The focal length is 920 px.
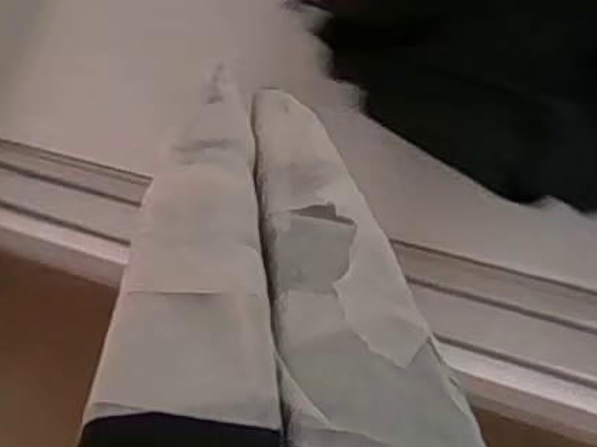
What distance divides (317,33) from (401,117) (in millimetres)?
123

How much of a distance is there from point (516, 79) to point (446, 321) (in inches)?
8.22

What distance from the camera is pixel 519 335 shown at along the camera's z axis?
0.792m

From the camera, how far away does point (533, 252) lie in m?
0.815

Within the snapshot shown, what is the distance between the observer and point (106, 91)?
988 millimetres

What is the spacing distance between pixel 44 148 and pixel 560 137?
537 millimetres

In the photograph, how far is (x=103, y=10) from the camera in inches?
40.71

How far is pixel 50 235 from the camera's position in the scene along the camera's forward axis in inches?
36.79

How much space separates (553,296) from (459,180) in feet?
0.428

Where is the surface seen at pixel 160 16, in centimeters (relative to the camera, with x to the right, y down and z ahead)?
(-15.7, -23.4, 100.9)

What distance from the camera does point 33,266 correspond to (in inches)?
39.54

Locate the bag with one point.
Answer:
[495,60]

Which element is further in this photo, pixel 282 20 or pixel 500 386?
pixel 282 20

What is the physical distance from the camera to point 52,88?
1.008 meters

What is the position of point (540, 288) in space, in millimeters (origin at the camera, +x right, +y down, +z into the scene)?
(197, 52, 806)

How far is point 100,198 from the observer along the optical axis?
3.089 ft
